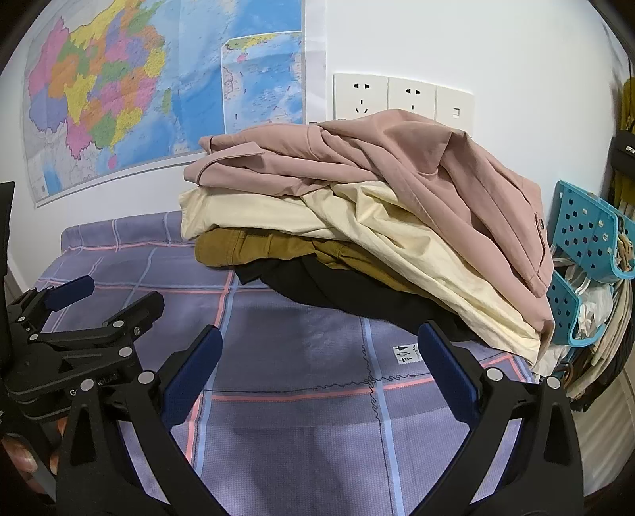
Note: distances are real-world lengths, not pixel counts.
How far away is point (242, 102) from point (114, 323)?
378 mm

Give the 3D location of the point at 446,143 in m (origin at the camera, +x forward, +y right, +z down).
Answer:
(0.194, 0.128, -0.113)

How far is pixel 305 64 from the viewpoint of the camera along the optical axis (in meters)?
0.293

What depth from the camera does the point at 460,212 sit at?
20.4 centimetres

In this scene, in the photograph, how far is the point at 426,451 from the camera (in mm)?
136

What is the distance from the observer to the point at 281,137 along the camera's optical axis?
0.845 ft

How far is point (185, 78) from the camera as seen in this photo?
294mm

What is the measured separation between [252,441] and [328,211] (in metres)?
0.229

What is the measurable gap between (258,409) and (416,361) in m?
0.155

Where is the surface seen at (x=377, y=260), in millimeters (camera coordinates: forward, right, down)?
(239, 63, 1)

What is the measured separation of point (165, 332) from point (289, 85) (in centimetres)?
39.8

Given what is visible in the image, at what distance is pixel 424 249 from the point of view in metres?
0.199

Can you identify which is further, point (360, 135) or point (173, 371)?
point (360, 135)

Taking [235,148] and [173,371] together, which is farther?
[235,148]

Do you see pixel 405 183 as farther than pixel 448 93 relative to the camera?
No

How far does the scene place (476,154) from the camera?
182 millimetres

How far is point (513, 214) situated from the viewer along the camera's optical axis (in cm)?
17.8

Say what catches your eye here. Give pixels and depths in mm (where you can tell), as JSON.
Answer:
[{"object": "black garment", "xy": [356, 294], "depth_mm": 257}, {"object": "blue perforated basket", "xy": [587, 234]}, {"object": "pink garment", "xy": [376, 167], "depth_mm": 226}]
